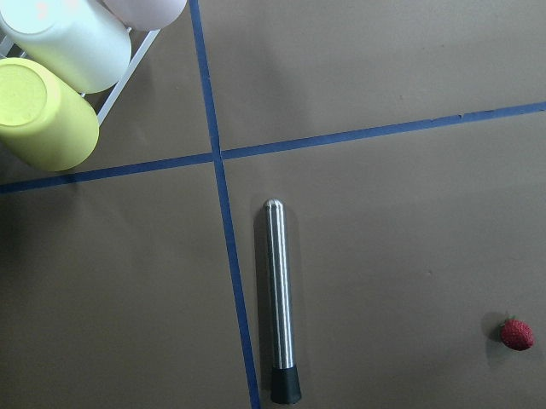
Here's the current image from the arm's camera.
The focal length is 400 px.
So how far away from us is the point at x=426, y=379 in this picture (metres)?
About 0.423 m
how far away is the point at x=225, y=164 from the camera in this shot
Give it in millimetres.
About 424 mm
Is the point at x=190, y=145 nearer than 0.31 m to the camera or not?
No
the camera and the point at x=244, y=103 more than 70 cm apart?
No
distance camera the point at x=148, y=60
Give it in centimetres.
About 42.4 cm
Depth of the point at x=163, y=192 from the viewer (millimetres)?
About 423 mm
